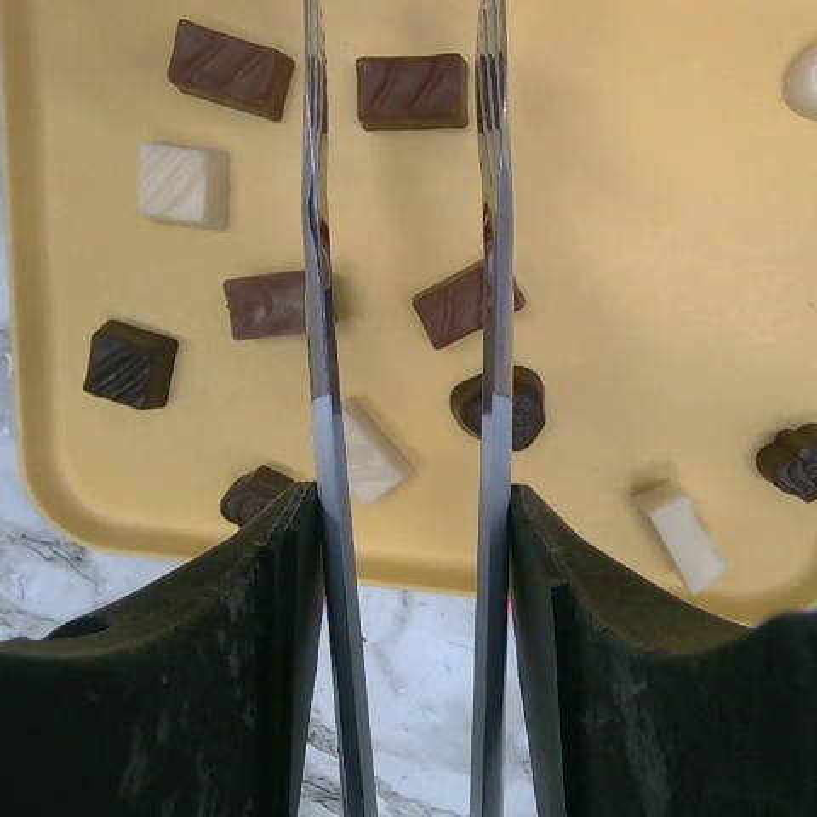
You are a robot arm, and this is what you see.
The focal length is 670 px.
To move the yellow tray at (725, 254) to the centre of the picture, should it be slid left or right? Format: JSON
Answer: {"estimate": "left"}
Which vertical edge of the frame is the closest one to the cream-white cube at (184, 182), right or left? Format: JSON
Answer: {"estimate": "left"}
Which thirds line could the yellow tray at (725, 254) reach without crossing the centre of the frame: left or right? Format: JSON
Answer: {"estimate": "right"}
